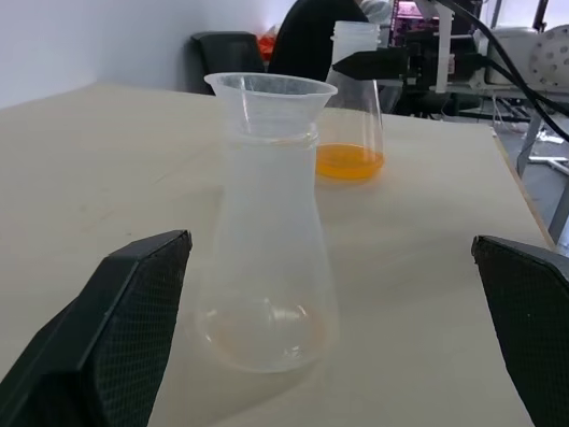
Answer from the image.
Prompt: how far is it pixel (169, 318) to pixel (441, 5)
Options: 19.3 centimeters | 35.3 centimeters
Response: 35.3 centimeters

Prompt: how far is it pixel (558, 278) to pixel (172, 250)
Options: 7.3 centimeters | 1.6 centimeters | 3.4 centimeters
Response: 7.3 centimeters

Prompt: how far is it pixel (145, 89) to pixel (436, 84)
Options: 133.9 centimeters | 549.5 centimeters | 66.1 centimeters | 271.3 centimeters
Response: 66.1 centimeters

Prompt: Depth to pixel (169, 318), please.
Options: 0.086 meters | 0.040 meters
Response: 0.086 meters

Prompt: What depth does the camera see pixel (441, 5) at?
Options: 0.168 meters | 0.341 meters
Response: 0.341 meters

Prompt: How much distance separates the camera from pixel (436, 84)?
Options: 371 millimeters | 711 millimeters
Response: 371 millimeters

